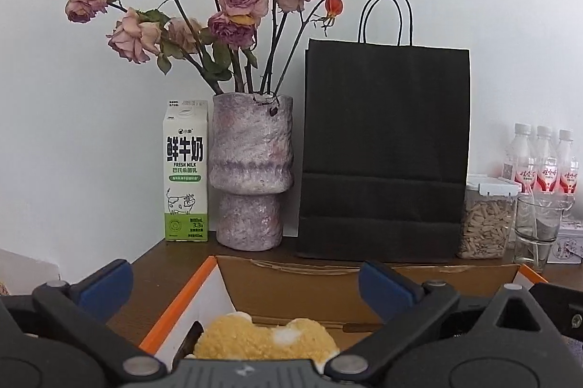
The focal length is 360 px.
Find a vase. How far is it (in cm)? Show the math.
Position in the image: (250, 151)
Opposite edges: (251, 94), (251, 250)
Size in the image = 250 - 94 = 156 px
True size: about 24.2 cm
Depth = focal length * true size / size in the image = 360 * 24.2 / 156 = 55.8 cm
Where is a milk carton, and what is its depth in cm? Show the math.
Position in the image: (184, 125)
Opposite edges: (185, 100), (185, 240)
Size in the image = 240 - 100 = 140 px
True size: about 23.5 cm
Depth = focal length * true size / size in the image = 360 * 23.5 / 140 = 60.4 cm
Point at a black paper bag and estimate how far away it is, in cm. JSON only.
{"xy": [385, 155], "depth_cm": 49.2}
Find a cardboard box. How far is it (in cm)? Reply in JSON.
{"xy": [274, 293], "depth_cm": 33.6}
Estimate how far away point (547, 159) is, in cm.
48.7
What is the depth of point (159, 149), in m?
0.68
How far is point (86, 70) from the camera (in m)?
0.69
